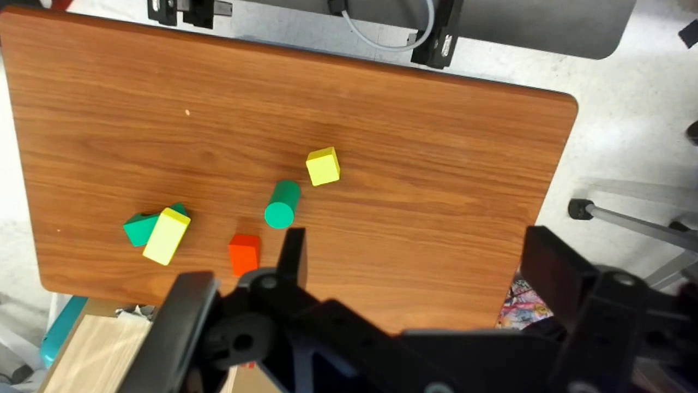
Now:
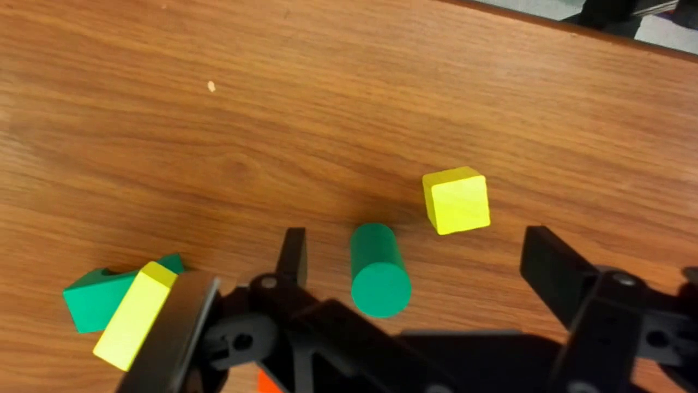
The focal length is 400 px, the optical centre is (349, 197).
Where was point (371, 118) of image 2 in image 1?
[277, 123]
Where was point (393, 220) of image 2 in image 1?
[297, 178]
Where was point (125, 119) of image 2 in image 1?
[143, 132]
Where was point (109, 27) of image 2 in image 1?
[127, 83]
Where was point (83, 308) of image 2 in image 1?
[133, 233]
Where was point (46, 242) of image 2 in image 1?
[108, 200]
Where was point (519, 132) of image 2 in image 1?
[359, 127]
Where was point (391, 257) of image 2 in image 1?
[284, 199]
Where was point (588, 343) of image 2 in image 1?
on the gripper
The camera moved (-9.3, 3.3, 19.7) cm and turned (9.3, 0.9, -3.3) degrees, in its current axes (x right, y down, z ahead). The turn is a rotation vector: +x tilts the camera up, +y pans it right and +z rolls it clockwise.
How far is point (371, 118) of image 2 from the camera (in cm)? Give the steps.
Match in image 1: (277, 123)
Lens distortion: small
Corrected for the turn = (277, 123) rotated by (-9.3, -0.9, 3.3) degrees = (274, 184)
Disparity in x = 274 - 371 = -97 px
Pixels from centre = 274 - 349 = -75 px
Depth = (focal length × move right - pixels from centre × move ahead) / disparity = (400 × (-9.3) - (-75) × 19.7) / (-97) = (-3720 - (-1477.5)) / (-97) = -2242.5 / (-97) = 23.1 cm
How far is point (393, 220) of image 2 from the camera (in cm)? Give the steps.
Match in image 1: (297, 178)
Lens distortion: small
Corrected for the turn = (297, 178) rotated by (-9.3, -0.9, 3.3) degrees = (290, 240)
Disparity in x = 290 - 393 = -103 px
Pixels from centre = 290 - 349 = -59 px
Depth = (focal length × move right - pixels from centre × move ahead) / disparity = (400 × (-9.3) - (-59) × 19.7) / (-103) = (-3720 - (-1162.3)) / (-103) = -2557.7 / (-103) = 24.8 cm
